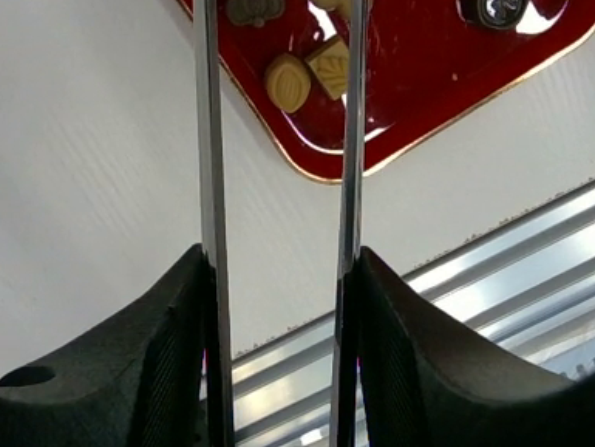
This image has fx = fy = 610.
### If the red tray at (438, 67) gets towed away from the middle of the image, which side goes last, right or left?
left

### If this photo were rotated 180 degrees, which side would the red tray at (438, 67) be on, right or left?
left

